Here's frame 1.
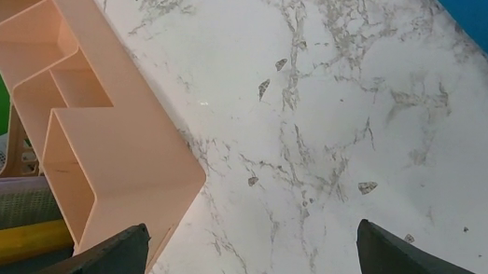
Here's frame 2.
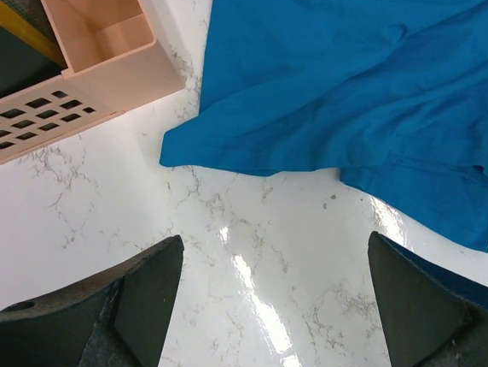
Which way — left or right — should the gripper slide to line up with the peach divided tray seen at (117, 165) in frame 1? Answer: left
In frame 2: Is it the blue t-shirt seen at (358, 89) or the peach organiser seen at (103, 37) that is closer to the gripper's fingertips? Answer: blue t-shirt
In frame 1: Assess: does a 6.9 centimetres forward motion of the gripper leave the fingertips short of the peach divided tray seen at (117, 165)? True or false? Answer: true
